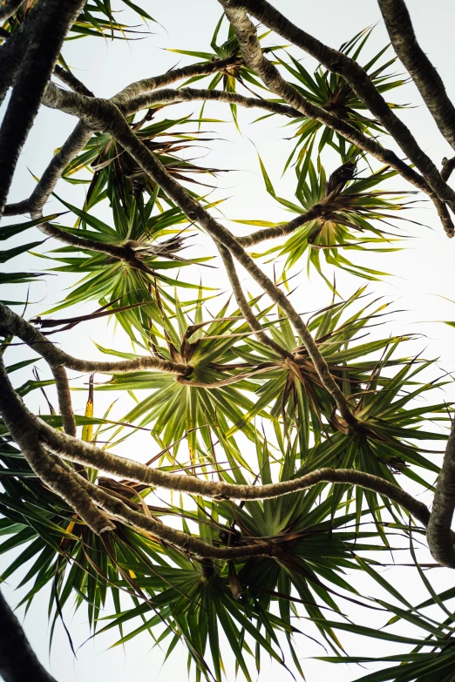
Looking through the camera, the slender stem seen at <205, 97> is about 4.02m away.
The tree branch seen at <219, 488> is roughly 0.07m across.
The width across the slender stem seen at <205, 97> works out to 0.06m.
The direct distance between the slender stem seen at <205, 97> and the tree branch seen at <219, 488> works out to 2.44m.
